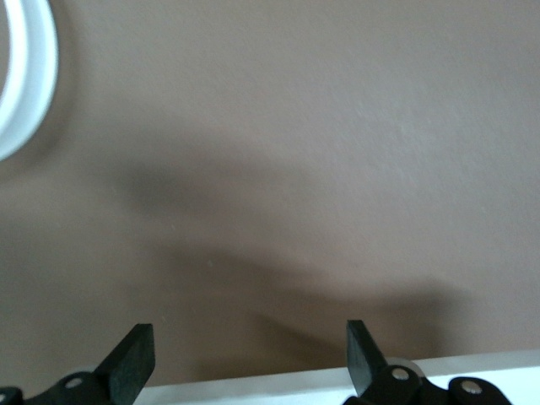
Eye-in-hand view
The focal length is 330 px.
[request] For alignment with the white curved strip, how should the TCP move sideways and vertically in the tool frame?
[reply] Left 0.120 meters and up 0.136 meters
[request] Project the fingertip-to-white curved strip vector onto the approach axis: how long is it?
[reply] Around 0.024 meters
